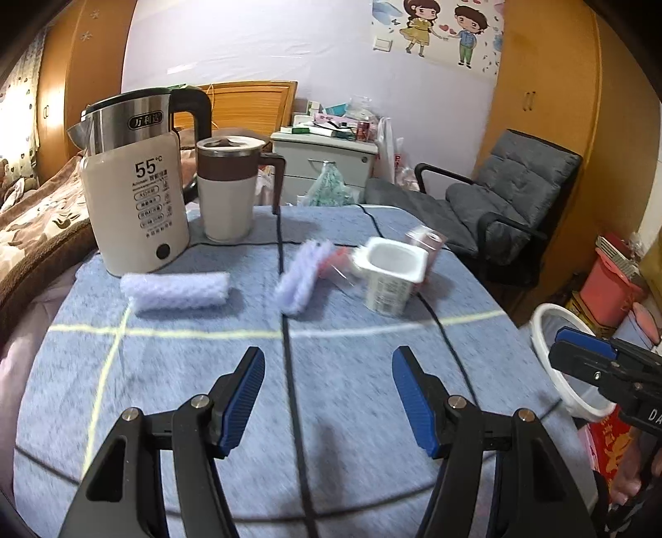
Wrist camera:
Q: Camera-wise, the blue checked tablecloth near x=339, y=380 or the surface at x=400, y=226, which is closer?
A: Looking at the blue checked tablecloth near x=339, y=380 and the surface at x=400, y=226, the camera sits closer to the blue checked tablecloth near x=339, y=380.
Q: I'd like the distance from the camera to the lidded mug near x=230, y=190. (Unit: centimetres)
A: From the viewpoint of this photo, the lidded mug near x=230, y=190 is 28.2 centimetres away.
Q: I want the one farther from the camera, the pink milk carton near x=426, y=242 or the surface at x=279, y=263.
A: Measured from the camera, the farther of the pink milk carton near x=426, y=242 and the surface at x=279, y=263 is the surface at x=279, y=263.
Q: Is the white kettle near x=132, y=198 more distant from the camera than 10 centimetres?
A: yes
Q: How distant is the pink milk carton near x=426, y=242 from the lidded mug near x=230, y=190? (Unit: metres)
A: The segment joining the lidded mug near x=230, y=190 and the pink milk carton near x=426, y=242 has a length of 0.238 metres.
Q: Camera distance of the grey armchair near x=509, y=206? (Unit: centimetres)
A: Looking through the camera, the grey armchair near x=509, y=206 is about 61.6 centimetres away.
